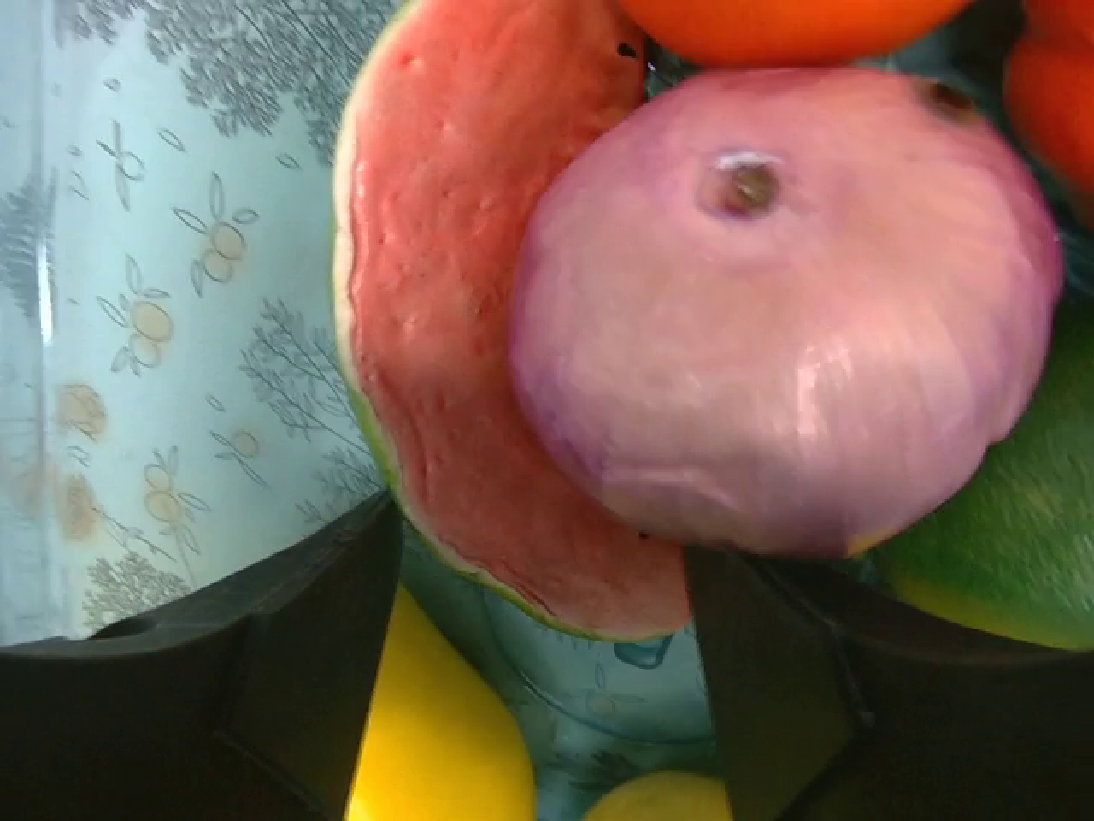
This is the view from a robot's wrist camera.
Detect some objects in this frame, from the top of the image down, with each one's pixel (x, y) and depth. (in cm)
- watermelon slice: [460, 117], 11.1 cm
- red onion: [766, 312], 7.4 cm
- green fruit: [1011, 555], 10.2 cm
- yellow fruit: [440, 744], 15.4 cm

